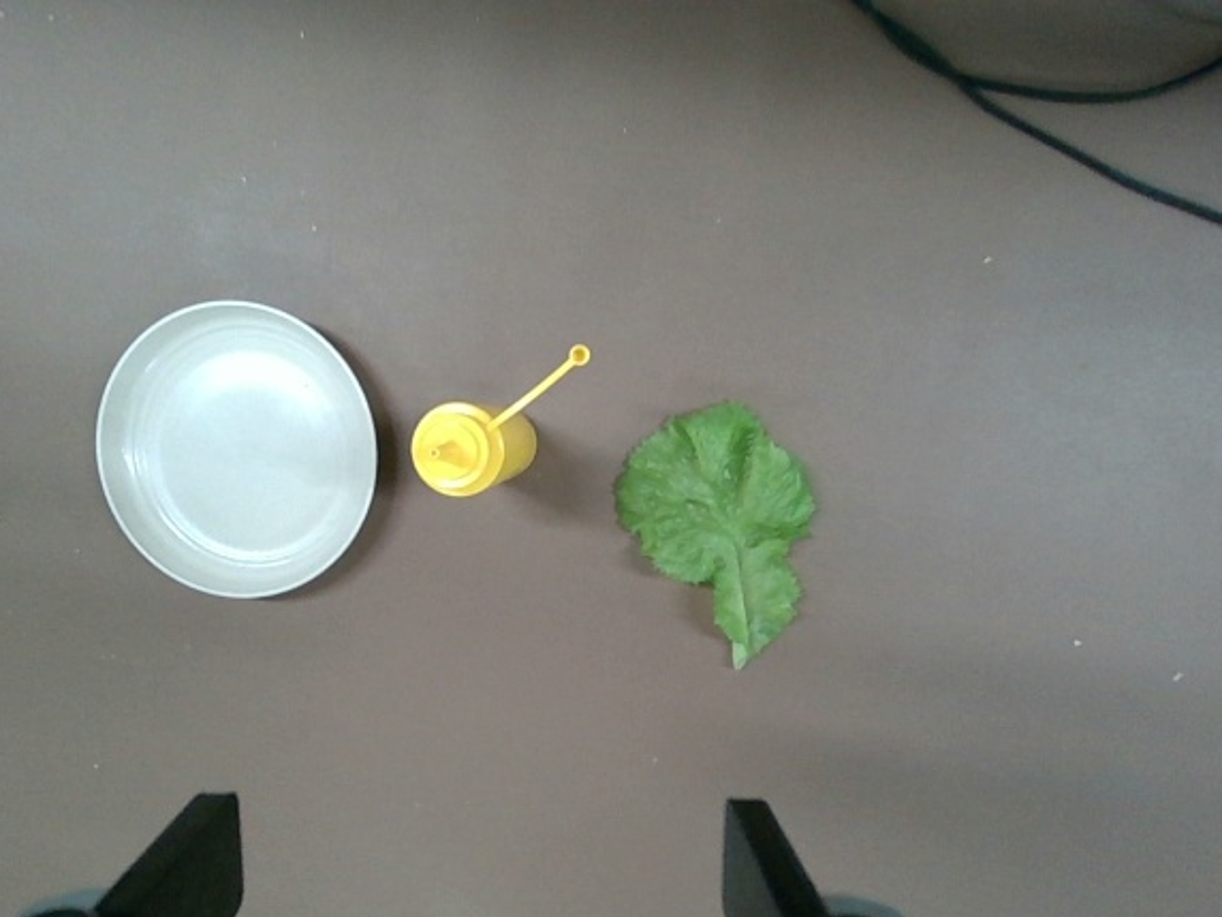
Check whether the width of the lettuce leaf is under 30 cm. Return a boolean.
True
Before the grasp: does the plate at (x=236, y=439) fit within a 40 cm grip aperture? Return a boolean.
True
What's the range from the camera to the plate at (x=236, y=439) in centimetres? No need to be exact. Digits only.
57
